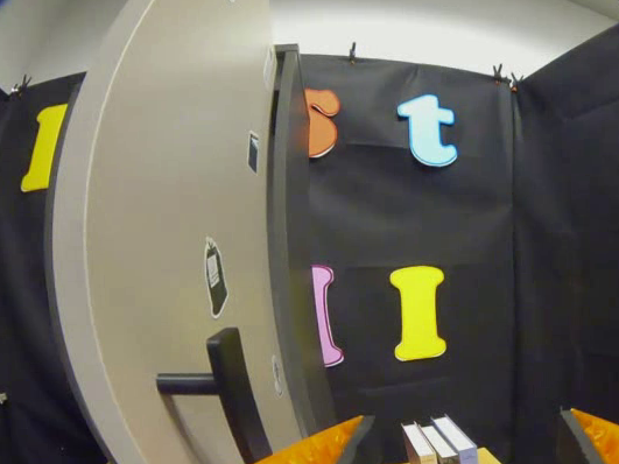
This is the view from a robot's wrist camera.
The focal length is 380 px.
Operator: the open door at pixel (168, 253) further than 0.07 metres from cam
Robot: Yep
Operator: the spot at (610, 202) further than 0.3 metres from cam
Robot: Yep
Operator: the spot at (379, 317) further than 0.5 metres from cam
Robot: Yep
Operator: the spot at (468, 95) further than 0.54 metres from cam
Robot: Yep
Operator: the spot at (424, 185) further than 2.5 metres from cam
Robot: Nope
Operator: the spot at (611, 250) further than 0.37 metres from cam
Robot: Yep
